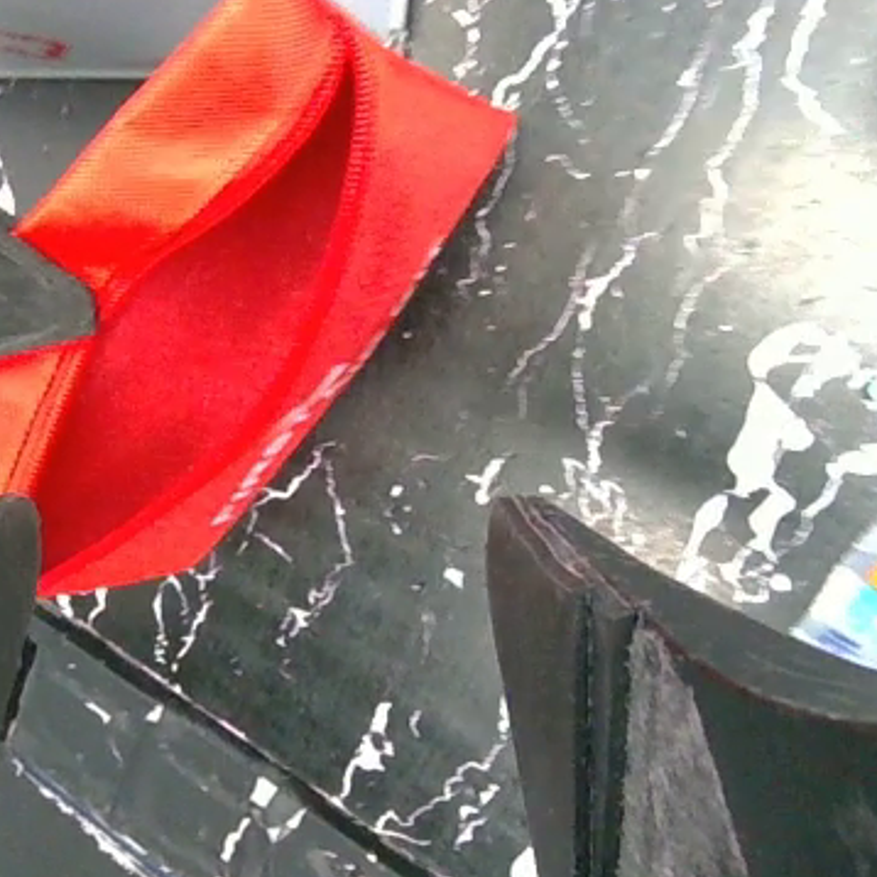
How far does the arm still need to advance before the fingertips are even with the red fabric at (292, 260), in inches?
3.6 inches
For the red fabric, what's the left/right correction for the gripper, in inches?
right 0.2 inches
